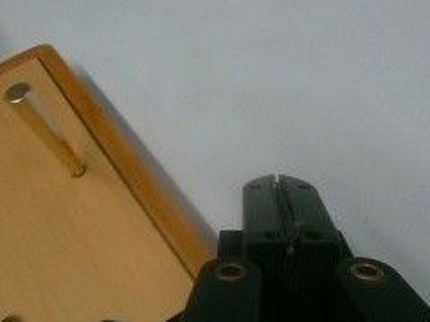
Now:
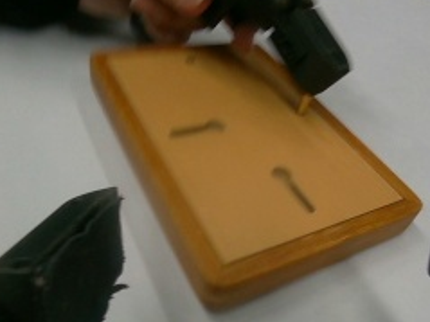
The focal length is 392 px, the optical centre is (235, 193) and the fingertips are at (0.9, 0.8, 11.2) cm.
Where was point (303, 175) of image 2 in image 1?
[42, 320]
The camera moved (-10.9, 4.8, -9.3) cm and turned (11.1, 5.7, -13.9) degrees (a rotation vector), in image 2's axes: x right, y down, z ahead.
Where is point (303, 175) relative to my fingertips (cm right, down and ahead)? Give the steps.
Match in image 1: (42, 320)
Lens distortion: small
Without the rotation = (42, 320) rotated by (-11.1, -5.7, 13.9) degrees = (-66, 357)
Shift in x = -66 − 303 = -369 px
Pixels from centre = -66 − 235 = -301 px
Depth = (focal length × move right − pixels from centre × move ahead) / shift = (392 × (-10.9) − (-301) × (-9.3)) / (-369) = (-4272.8 − 2799.3) / (-369) = -7072.1 / (-369) = 19.2 cm
Right of the camera = (x − centre x) × depth / focal length = (303 − 235) × 19.2 / 392 = 3.3 cm
Down from the camera = (y − centre y) × depth / focal length = (175 − 193) × 19.2 / 392 = -0.9 cm
Offset = (right, down, depth) − fingertips = (3.3, -0.9, 19.2) − (0.9, 0.8, 11.2) = (2.4, -1.7, 8.0) cm
Would closing now pinch that exact spot? no
